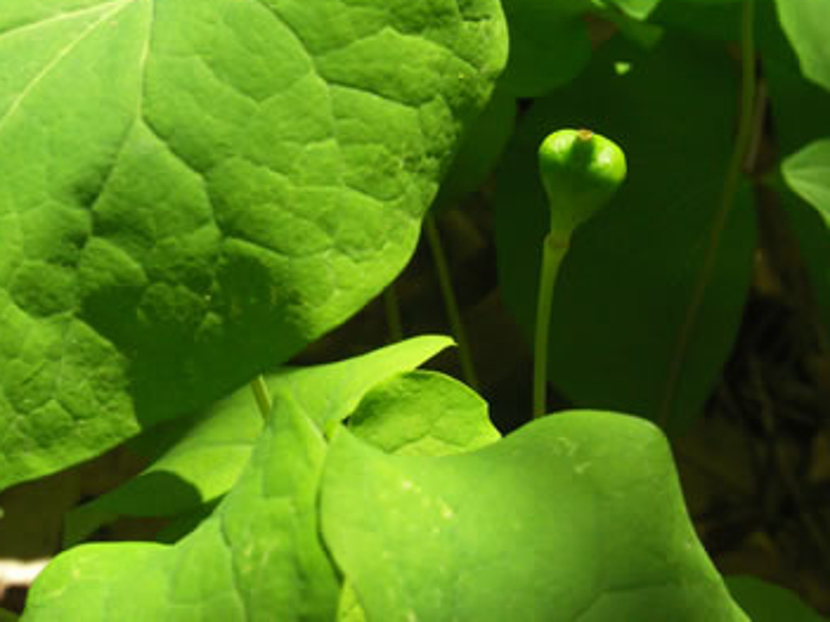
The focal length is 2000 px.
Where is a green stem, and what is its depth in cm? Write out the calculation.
Location: (720, 216)
Opposite edges: (663, 429), (753, 3)
Size in the image = sqrt((753 - 663)**2 + (429 - 3)**2) = 435 px
Actual size ~ 9.8 cm
Depth = focal length * actual size / size in the image = 2000 * 9.8 / 435 = 45.1 cm
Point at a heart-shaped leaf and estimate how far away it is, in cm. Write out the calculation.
Location: (235, 436)
Opposite edges: (65, 535), (443, 337)
Size in the image = sqrt((443 - 65)**2 + (535 - 337)**2) = 427 px
Actual size ~ 8.1 cm
Depth = focal length * actual size / size in the image = 2000 * 8.1 / 427 = 37.9 cm
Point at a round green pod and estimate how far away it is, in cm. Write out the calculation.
Location: (578, 176)
Opposite edges: (563, 237), (589, 131)
Size in the image = sqrt((589 - 563)**2 + (237 - 131)**2) = 109 px
Actual size ~ 1.9 cm
Depth = focal length * actual size / size in the image = 2000 * 1.9 / 109 = 34.9 cm
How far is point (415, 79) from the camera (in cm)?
33.8
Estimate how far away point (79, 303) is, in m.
0.332
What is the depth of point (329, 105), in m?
0.336
